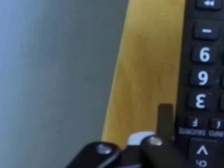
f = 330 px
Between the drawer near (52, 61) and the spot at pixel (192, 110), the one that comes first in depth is the spot at pixel (192, 110).
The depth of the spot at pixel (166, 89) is 200 millimeters.
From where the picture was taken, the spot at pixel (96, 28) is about 430 millimeters away.
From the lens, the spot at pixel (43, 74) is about 440 millimeters away.
